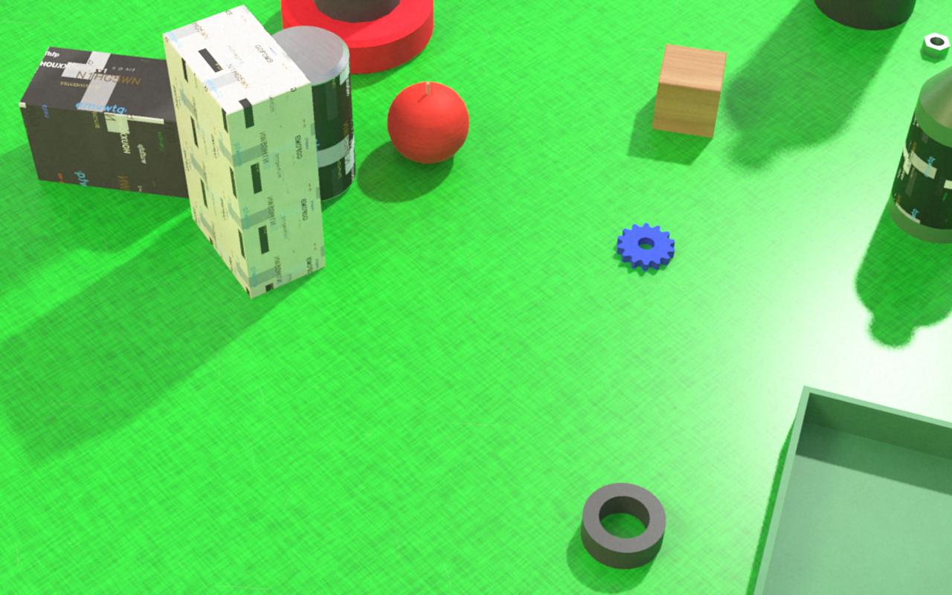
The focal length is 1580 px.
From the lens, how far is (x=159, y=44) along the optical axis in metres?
1.318

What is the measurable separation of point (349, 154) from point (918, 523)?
1.590 feet

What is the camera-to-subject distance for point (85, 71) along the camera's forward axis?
46.18 inches

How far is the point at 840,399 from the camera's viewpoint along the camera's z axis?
1032mm

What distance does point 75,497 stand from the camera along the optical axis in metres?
1.012

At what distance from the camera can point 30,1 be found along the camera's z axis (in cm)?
135.4

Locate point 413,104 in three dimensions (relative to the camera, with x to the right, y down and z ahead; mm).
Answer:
(-47, -145, 1188)

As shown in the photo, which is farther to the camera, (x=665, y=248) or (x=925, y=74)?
(x=925, y=74)

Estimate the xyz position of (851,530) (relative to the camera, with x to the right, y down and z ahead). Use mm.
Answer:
(238, 148, 1001)

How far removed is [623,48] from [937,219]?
310 mm

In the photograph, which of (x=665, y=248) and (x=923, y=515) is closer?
(x=923, y=515)

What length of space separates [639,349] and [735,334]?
2.77 inches

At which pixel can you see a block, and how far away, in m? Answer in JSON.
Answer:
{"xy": [689, 91], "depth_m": 1.221}

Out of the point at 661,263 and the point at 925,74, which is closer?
the point at 661,263

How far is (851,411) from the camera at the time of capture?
1.037 m

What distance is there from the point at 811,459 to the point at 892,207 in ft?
0.815

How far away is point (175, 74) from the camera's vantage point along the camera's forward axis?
1065mm

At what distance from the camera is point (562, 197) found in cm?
120.3
